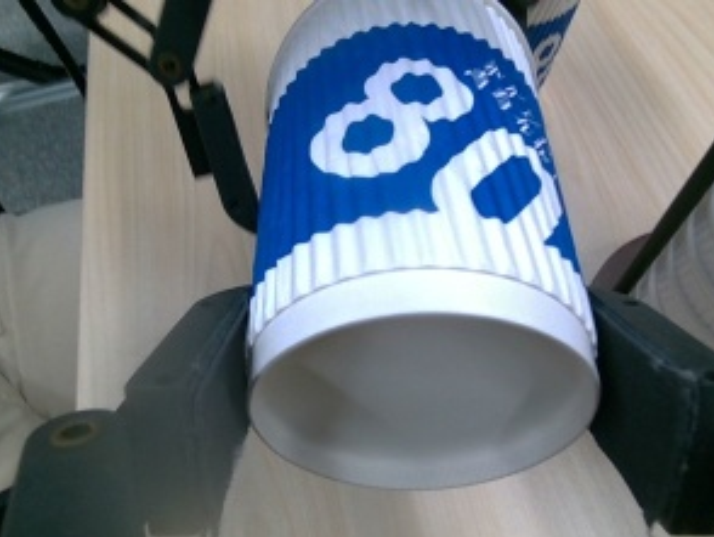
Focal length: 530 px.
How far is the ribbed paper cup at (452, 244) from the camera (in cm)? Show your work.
True size ≈ 5.1 cm
Endpoints: (258, 244), (571, 244)
Size in the image = 571 − 258 = 313 px
Distance from the camera = focal length × true size / size in the image = 530 × 5.1 / 313 = 8.6 cm
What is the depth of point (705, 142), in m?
0.276
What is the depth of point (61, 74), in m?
1.287
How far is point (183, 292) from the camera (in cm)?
25.6
